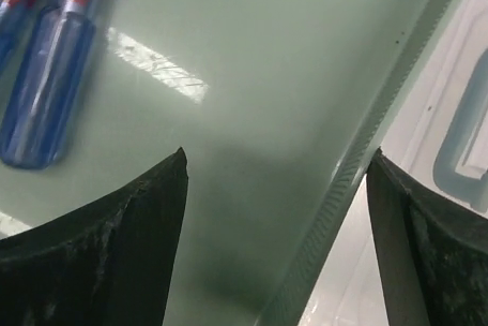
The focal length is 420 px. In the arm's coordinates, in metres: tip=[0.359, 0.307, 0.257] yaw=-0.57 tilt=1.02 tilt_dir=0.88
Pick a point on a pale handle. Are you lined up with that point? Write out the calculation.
Pale handle: at (466, 113)
Going straight down, the gripper lands at: (265, 163)
Offset right in the picture ≈ 0.142 m
Offset up in the picture ≈ 0.032 m
Picture right, in the arm's axes = (cos(yaw), sin(yaw)) = (cos(-0.57), sin(-0.57)) = (0.842, -0.540)
Picture up, in the arm's axes = (-sin(yaw), cos(yaw)) = (0.540, 0.842)
Move = offset right · picture right + offset up · picture up = 0.142 · (0.842, -0.540) + 0.032 · (0.540, 0.842) = (0.137, -0.050) m
New position = tip + move = (0.359, 0.307) + (0.137, -0.050) = (0.496, 0.257) m
Length of the move = √(0.137² + (-0.050)²) = 0.146 m
Lined up (within 0.02 m)? 0.146 ≥ 0.02, so no
